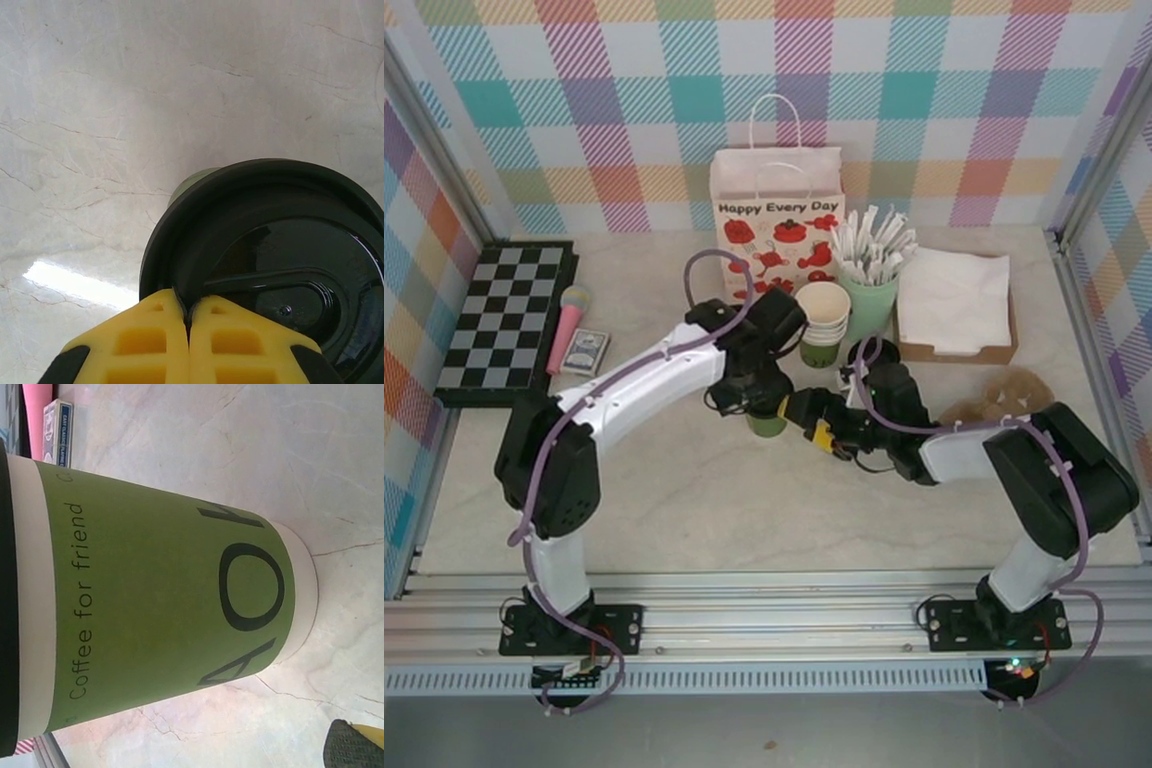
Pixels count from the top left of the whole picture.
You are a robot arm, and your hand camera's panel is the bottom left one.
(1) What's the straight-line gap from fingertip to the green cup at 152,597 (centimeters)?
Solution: 3.8
